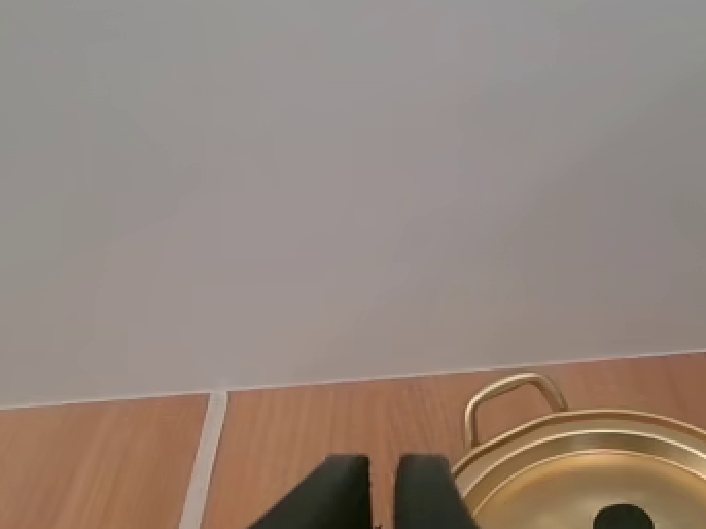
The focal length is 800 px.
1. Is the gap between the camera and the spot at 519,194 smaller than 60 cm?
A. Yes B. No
A. Yes
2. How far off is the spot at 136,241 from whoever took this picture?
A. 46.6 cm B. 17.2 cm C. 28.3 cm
A. 46.6 cm
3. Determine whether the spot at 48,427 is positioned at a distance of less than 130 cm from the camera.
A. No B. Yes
B. Yes
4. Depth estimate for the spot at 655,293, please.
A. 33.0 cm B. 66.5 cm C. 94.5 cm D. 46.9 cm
D. 46.9 cm
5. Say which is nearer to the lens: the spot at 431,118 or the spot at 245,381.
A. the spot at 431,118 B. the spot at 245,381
A. the spot at 431,118
